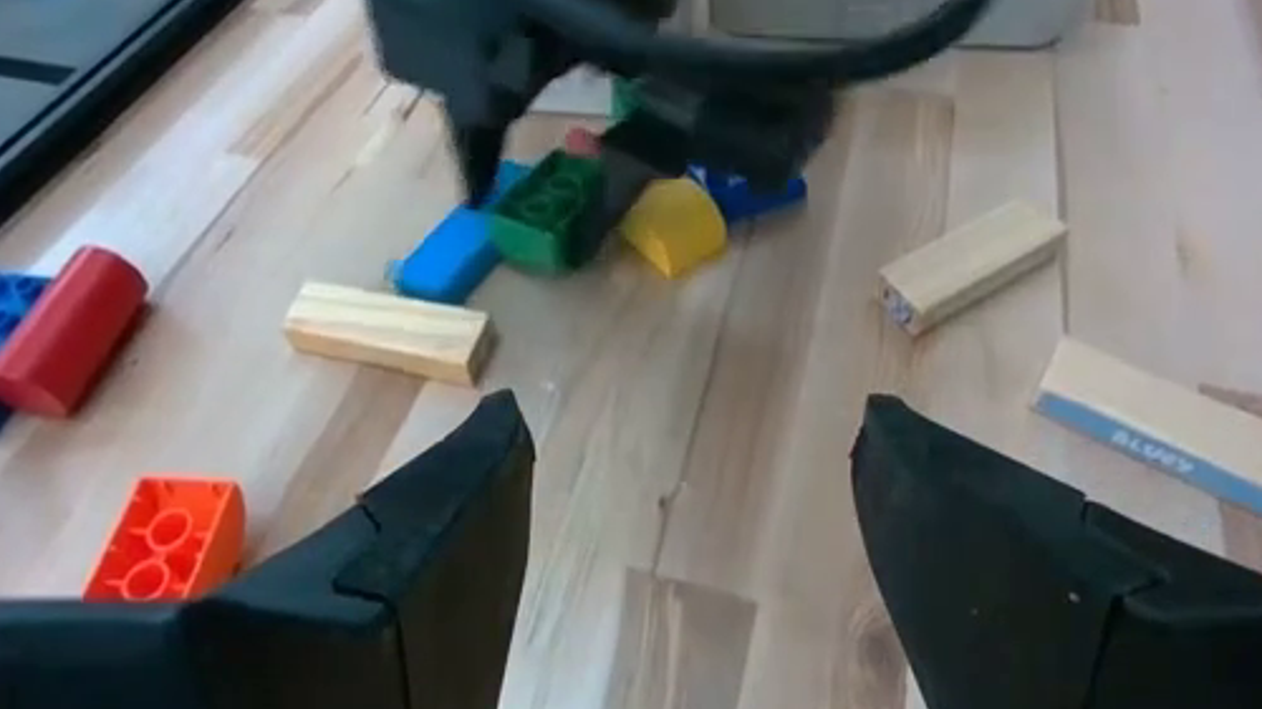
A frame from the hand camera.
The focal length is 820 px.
On a centred gripper, which side is a bumper pad against the red block at (41, 374) least needed, right or left? Right.
Which side of centre would the red block at (41, 374) appear on in a copy of this photo wrongly mirrored left-to-right twice, left or right? Left.
